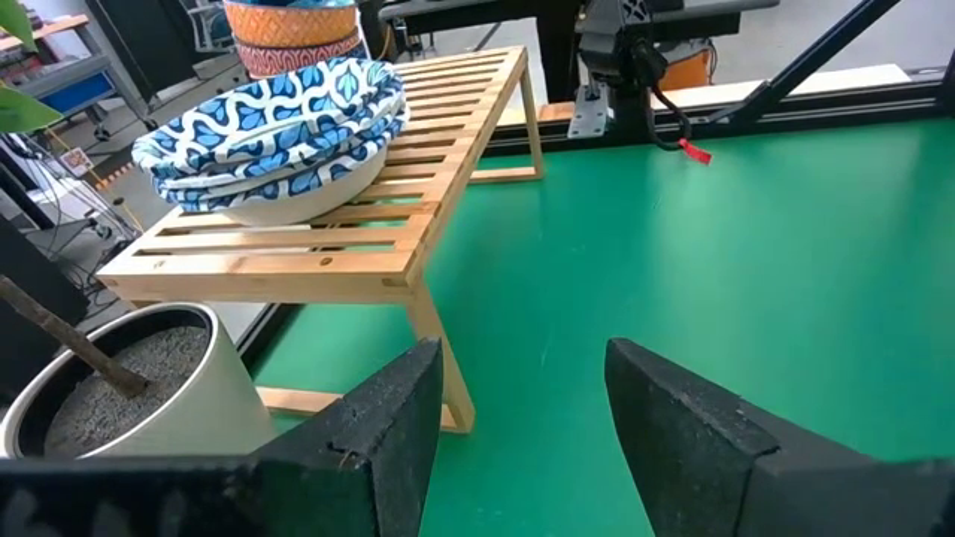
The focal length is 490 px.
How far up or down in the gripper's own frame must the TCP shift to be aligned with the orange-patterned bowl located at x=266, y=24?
up 4.6 in
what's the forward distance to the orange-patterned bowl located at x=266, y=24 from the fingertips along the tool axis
~14.4 in
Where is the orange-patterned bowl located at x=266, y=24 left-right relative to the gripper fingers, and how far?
left 7.8 in
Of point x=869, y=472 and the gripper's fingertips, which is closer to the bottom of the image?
point x=869, y=472
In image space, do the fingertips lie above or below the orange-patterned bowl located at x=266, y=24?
below
